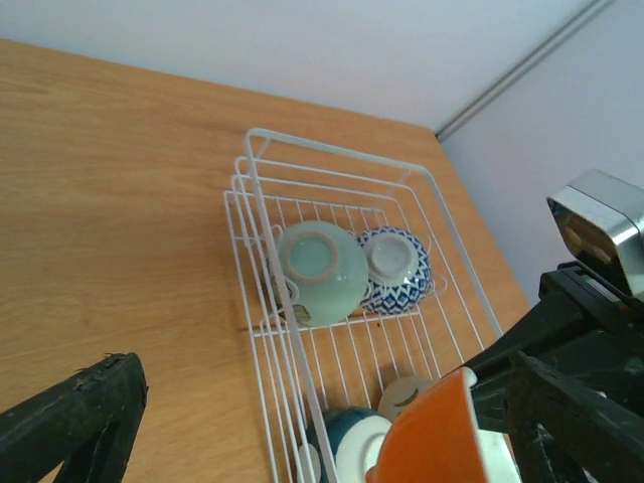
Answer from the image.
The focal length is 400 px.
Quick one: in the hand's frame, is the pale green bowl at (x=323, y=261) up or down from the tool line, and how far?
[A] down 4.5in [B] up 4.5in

[A] down 4.5in

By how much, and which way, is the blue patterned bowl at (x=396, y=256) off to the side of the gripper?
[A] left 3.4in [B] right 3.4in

[B] right 3.4in

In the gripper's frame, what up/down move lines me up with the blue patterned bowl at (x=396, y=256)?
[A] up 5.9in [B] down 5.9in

[B] down 5.9in

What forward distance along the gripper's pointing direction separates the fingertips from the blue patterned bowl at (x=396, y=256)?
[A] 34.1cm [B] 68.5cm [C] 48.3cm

[A] 34.1cm

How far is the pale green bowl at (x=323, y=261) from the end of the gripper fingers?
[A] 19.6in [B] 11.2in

[B] 11.2in

